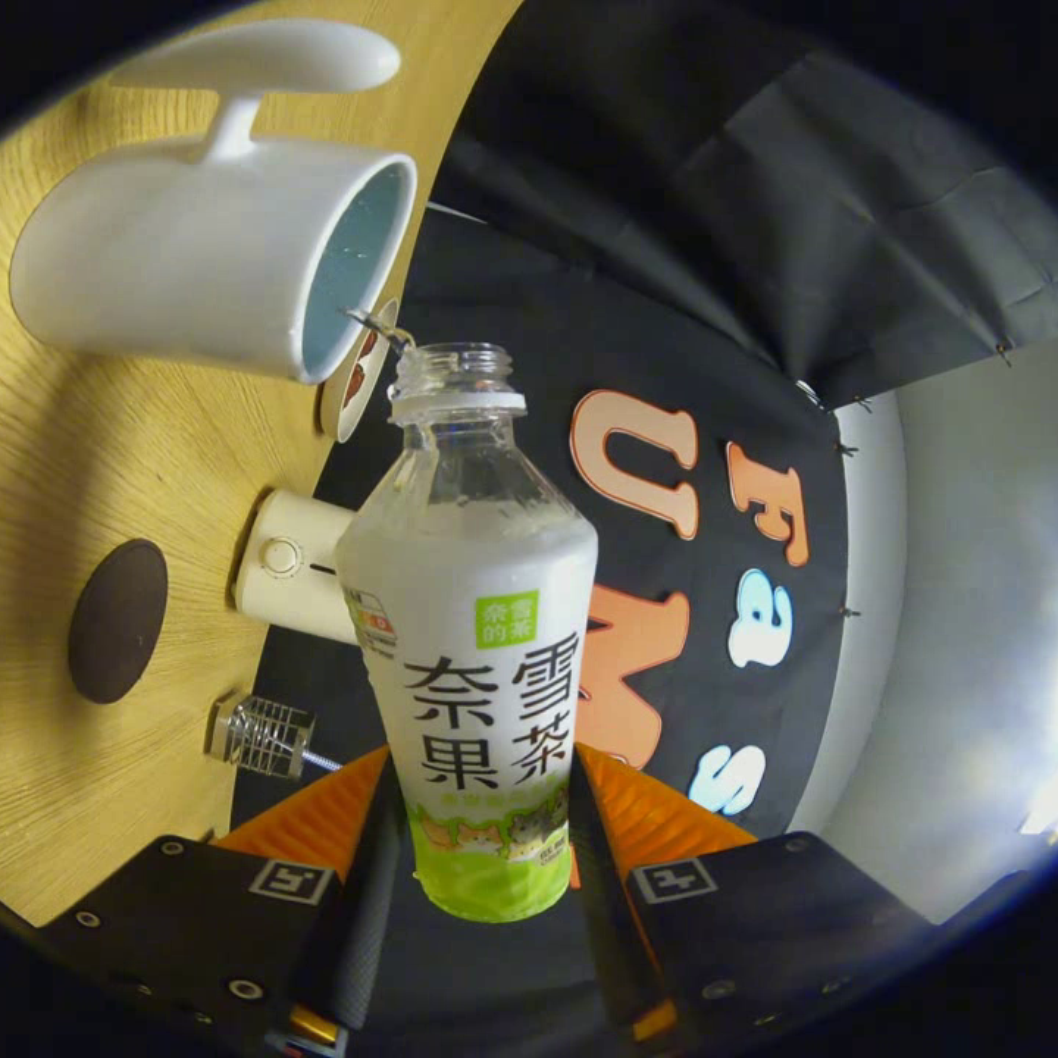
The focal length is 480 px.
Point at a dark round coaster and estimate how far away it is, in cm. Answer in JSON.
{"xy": [127, 589], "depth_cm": 18.0}
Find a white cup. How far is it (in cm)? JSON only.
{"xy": [199, 252], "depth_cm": 5.9}
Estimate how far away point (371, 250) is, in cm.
11.0
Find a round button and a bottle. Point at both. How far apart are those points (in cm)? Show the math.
Round button: pixel (276, 556), depth ≈ 33.6 cm
Bottle: pixel (466, 553), depth ≈ 8.2 cm
Offset across the image ≈ 15.4 cm
Depth offset = 33.6 - 8.2 = 25.4 cm
Distance = √(offset across the image² + depth offset²) = √(15.4² + 25.4²) = 29.7 cm
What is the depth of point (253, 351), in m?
0.082
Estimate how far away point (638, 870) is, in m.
0.068
